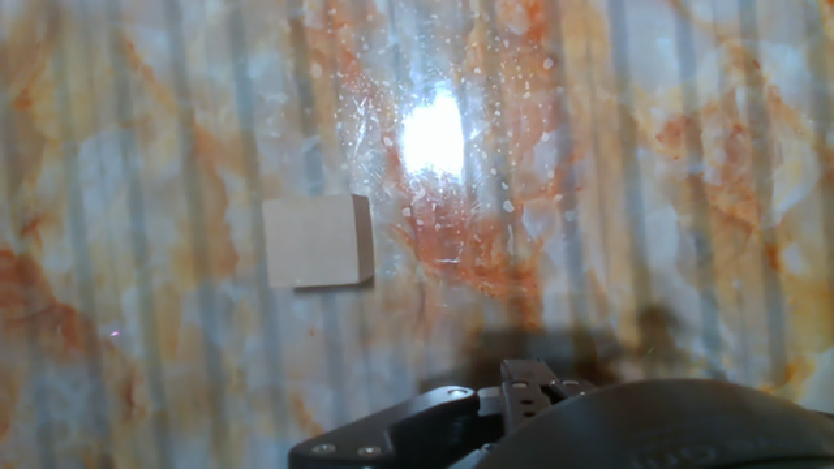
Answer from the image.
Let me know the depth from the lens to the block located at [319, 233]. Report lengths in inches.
14.6 inches.
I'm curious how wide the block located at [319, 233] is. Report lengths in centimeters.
7.3 centimeters.
